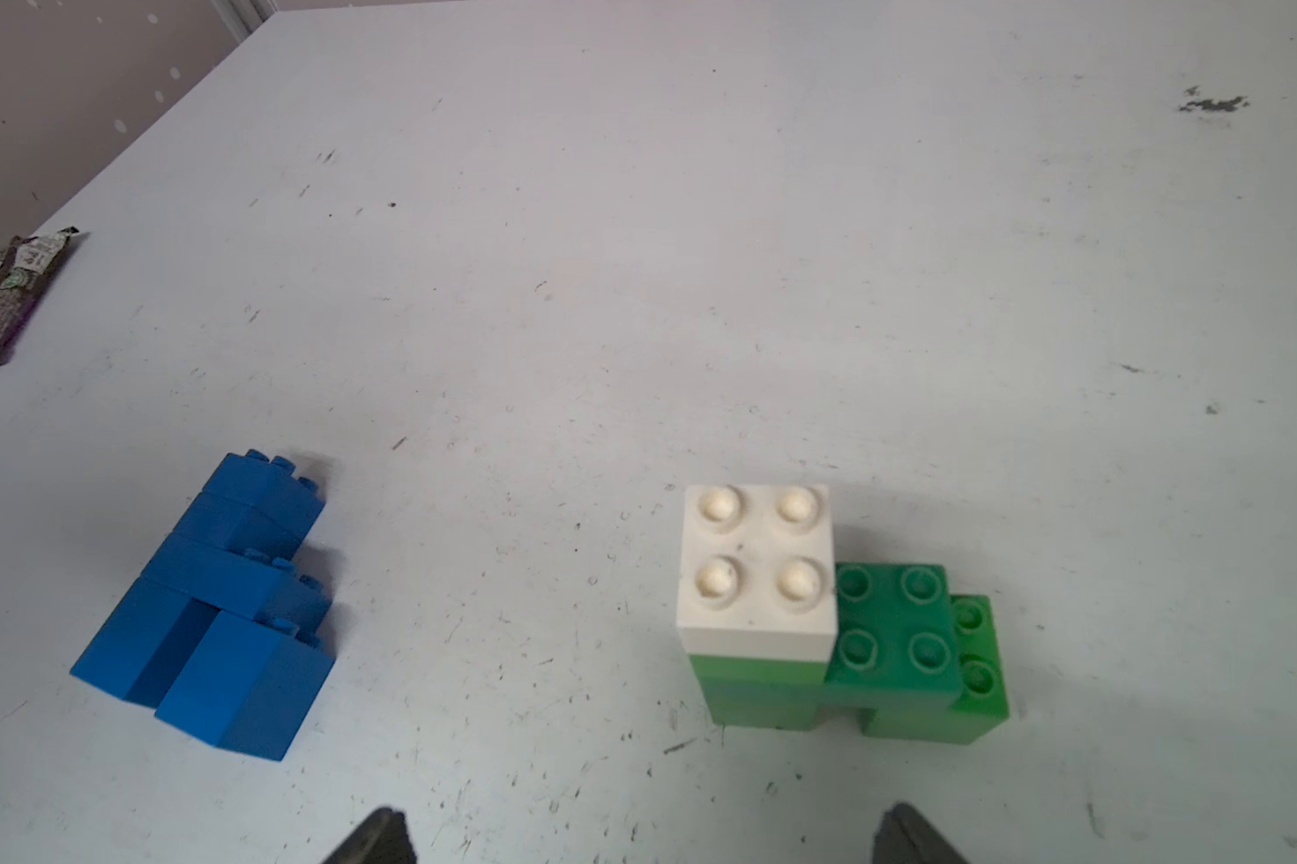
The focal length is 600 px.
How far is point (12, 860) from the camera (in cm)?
22.5
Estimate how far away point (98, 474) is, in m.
0.320
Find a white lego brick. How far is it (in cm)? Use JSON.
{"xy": [756, 575], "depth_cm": 12.3}
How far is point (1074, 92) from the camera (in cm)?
32.4
